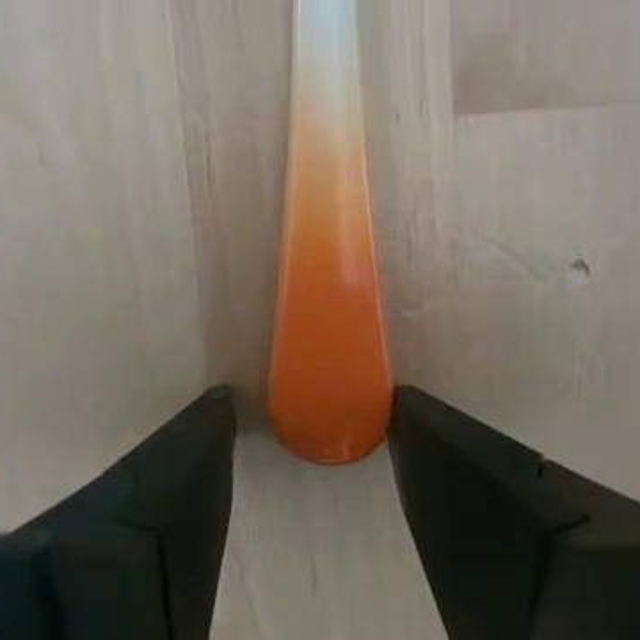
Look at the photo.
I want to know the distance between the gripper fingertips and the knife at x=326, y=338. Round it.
2cm
